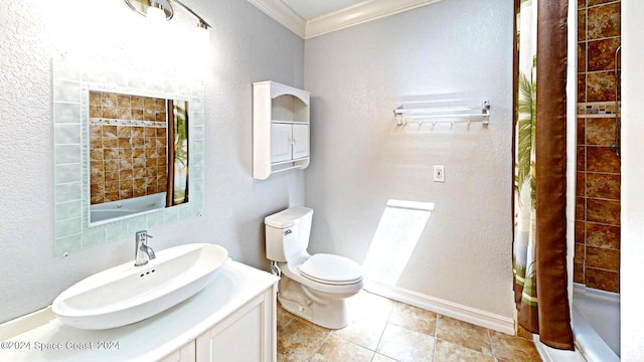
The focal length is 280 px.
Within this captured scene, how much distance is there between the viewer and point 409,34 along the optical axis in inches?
82.0

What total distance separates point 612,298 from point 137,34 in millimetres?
2997

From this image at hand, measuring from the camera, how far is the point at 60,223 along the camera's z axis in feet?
3.64

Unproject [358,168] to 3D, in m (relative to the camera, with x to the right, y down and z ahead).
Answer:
(0.31, -0.11, 2.36)

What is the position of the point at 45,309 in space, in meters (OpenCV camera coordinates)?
(-1.06, 0.49, 1.07)

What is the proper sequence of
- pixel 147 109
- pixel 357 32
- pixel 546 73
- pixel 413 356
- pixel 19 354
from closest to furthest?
pixel 19 354 < pixel 546 73 < pixel 147 109 < pixel 413 356 < pixel 357 32

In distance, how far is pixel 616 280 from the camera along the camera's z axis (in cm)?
171

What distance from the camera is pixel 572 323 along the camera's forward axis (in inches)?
47.3

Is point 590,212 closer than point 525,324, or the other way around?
point 525,324

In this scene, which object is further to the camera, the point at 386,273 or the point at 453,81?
the point at 386,273

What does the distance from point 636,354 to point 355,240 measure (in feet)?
6.03

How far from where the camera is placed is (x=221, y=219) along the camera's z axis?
1.81m

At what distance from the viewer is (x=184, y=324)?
41.1 inches

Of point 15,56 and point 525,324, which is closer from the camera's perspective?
point 15,56

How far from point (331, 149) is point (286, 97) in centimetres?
59

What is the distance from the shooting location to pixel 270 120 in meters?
1.94

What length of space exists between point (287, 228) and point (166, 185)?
34.0 inches

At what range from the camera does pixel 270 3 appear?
206cm

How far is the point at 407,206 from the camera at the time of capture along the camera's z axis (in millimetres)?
2182

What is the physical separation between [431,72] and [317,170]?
1211mm

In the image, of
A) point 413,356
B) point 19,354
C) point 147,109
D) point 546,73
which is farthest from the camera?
point 413,356

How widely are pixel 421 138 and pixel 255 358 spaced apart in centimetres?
174

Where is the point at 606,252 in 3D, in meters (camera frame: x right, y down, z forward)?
(1.77, 0.45, 1.74)
